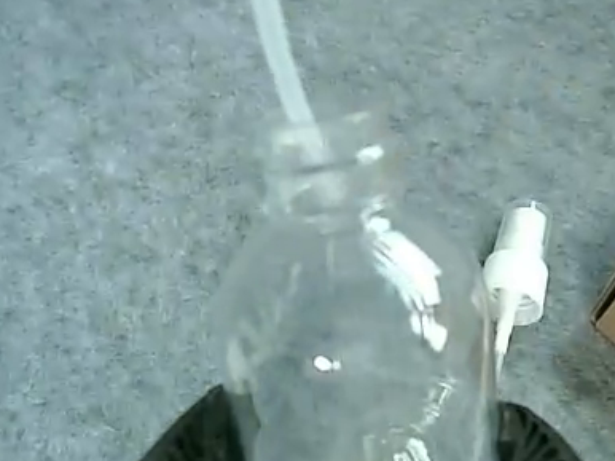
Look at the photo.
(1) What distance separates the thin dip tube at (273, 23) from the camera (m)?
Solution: 0.318
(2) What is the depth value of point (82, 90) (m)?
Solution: 0.297
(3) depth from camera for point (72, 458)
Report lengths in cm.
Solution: 21.8
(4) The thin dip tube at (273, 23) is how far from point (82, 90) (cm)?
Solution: 8.3
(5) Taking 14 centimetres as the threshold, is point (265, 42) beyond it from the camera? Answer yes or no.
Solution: Yes
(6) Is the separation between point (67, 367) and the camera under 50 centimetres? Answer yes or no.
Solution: Yes
